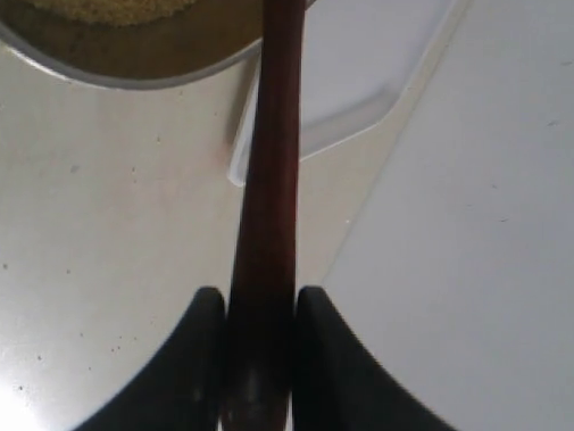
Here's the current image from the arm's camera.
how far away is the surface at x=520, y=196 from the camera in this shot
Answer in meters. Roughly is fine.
I'd estimate 0.50 meters.
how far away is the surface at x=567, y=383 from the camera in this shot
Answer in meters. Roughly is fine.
I'd estimate 0.54 meters.
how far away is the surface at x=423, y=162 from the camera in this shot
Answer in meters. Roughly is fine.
I'd estimate 0.56 meters.
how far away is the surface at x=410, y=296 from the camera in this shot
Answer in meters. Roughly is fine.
I'd estimate 0.64 meters.
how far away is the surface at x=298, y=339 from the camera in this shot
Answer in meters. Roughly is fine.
I'd estimate 0.10 meters.
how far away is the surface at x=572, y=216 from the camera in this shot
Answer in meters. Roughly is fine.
I'd estimate 0.47 meters.
